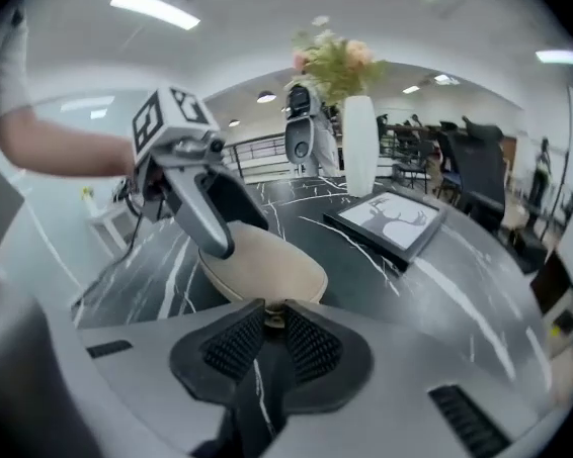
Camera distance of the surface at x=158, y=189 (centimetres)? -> About 13.3 centimetres from the camera.
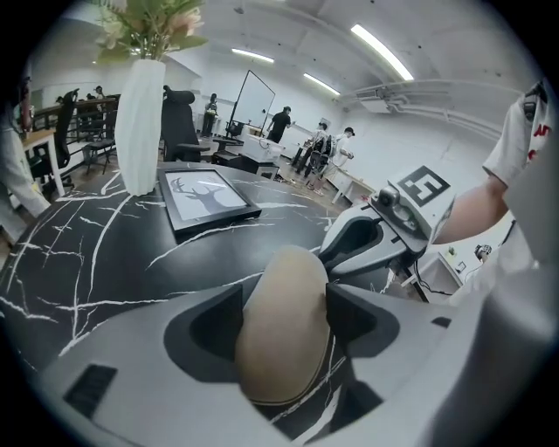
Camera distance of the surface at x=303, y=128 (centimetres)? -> About 432.6 centimetres from the camera.
